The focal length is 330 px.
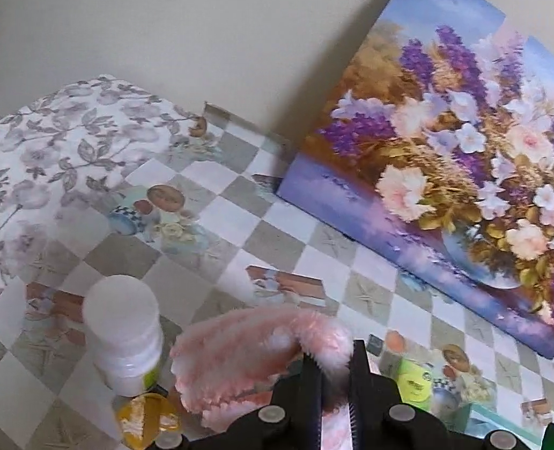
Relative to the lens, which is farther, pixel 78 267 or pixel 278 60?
pixel 278 60

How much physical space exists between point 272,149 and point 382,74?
201 mm

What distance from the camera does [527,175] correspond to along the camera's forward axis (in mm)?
356

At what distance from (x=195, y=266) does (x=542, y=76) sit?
50.6 centimetres

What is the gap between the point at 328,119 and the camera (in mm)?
417

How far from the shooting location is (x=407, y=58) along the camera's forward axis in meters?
0.361

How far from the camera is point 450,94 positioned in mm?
359

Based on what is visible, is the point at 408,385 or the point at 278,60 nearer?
the point at 408,385

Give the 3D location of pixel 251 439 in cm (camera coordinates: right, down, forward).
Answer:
(-0.8, 4.8, 6.4)

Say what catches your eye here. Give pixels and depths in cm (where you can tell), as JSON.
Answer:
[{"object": "flower painting", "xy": [481, 208], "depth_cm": 39.3}, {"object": "white jar", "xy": [122, 332], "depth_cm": 17.2}, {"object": "yellow lid", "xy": [143, 421], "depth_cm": 20.6}, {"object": "fluffy pink cloth", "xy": [246, 353]}]

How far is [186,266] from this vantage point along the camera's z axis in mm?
342

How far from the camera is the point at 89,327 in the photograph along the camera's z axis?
0.542 ft

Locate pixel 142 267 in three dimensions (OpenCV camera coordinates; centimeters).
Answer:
(-14.1, 4.1, 32.3)

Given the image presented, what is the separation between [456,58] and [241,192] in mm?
341

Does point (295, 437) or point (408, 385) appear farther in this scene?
point (408, 385)

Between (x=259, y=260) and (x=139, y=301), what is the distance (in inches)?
8.01

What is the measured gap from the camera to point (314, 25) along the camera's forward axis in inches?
17.30

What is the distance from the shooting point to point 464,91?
35.2 cm
